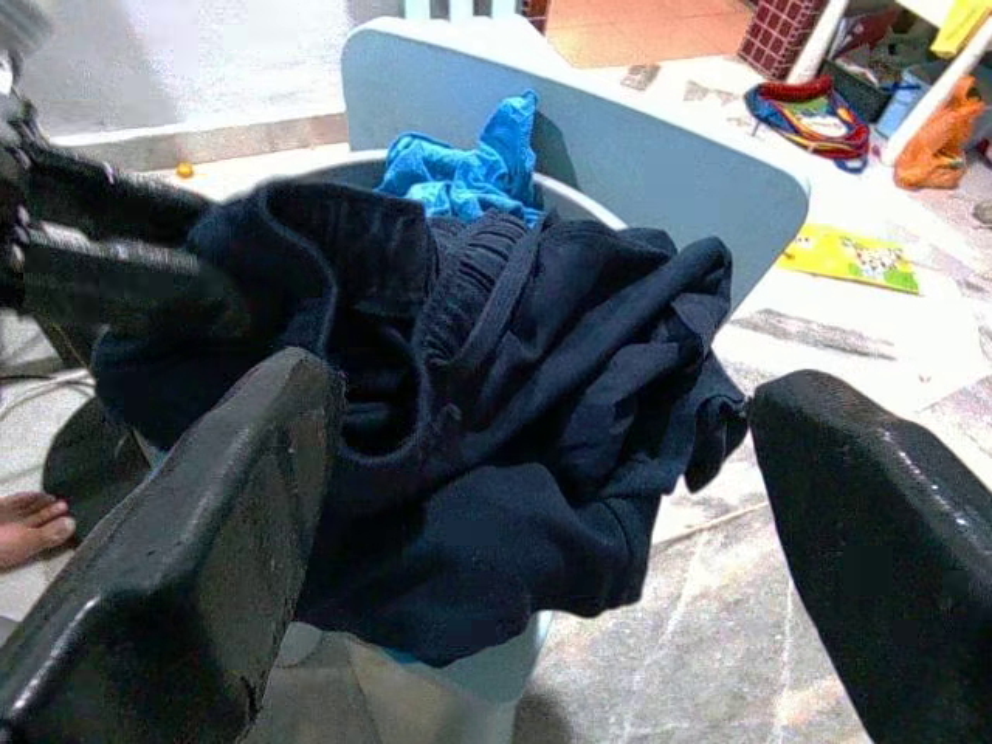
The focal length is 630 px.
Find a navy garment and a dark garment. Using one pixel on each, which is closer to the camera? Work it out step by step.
Navy garment: at (538, 386), depth ≈ 28.2 cm
Dark garment: at (884, 518), depth ≈ 7.0 cm
Compare the depths: 7.0 < 28.2
Closer: dark garment
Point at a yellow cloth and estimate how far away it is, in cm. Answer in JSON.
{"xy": [952, 31], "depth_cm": 133.5}
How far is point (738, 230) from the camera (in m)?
0.43
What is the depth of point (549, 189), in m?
0.44
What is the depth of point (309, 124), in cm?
130.3
